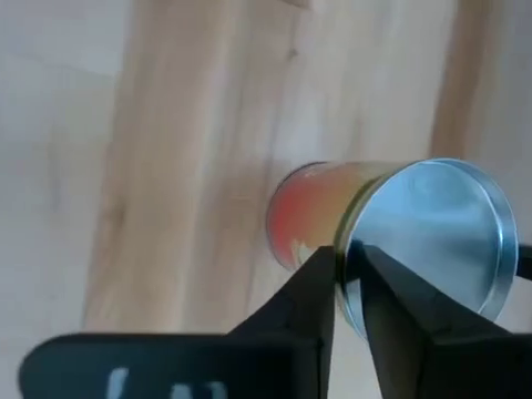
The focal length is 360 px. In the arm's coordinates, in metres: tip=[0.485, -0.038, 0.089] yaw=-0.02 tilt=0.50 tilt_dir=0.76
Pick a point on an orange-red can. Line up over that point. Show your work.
Orange-red can: at (420, 249)
Going straight down, the gripper lands at: (298, 246)
Offset right in the image ≈ 0.029 m
Offset up in the image ≈ 0.003 m
Image right, in the arm's axes = (cos(yaw), sin(yaw)) = (cos(-0.02), sin(-0.02)) = (1.000, -0.020)
Image up, in the arm's axes = (-sin(yaw), cos(yaw)) = (0.020, 1.000)
Move = offset right × image right + offset up × image up = 0.029 × (1.000, -0.020) + 0.003 × (0.020, 1.000) = (0.029, 0.002) m
Target = tip + move = (0.485, -0.038) + (0.029, 0.002) = (0.514, -0.036) m
Distance to move = √(0.029² + 0.002²) = 0.029 m
Already lined up (within 0.02 m)? 0.029 ≥ 0.02, so no
